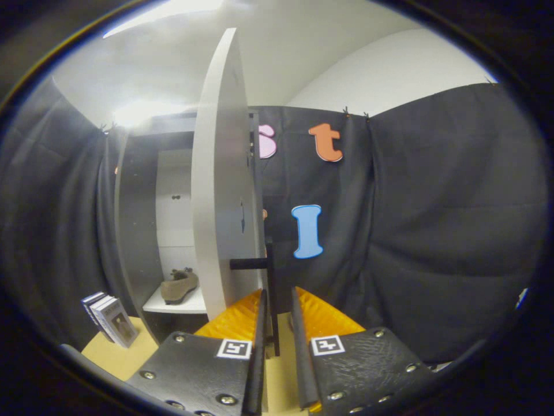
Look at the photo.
Camera distance of the spot at pixel (168, 158)? Report lengths in centimeters. Tell me briefly.
Depth: 67.7 centimeters.
Camera distance of the cabinet shelf at (174, 305)? Report lengths in centimeters. Tell me briefly.
Depth: 41.4 centimeters.
Camera distance of the spot at pixel (303, 74)? Report lengths in centimeters. Tell me briefly.
Depth: 164.1 centimeters.
Camera distance of the spot at pixel (389, 301)? Report lengths in centimeters. Tell me briefly.
Depth: 75.1 centimeters.
Camera distance of the spot at pixel (303, 192)? Report lengths in centimeters. Tell me briefly.
Depth: 95.4 centimeters.
Camera distance of the spot at pixel (181, 248)? Report lengths in centimeters. Tell me briefly.
Depth: 67.8 centimeters.
What depth would a depth sensor at the camera report for the spot at pixel (378, 274)? Report lengths in centimeters. Tell me briefly.
It's about 87.0 centimeters away.
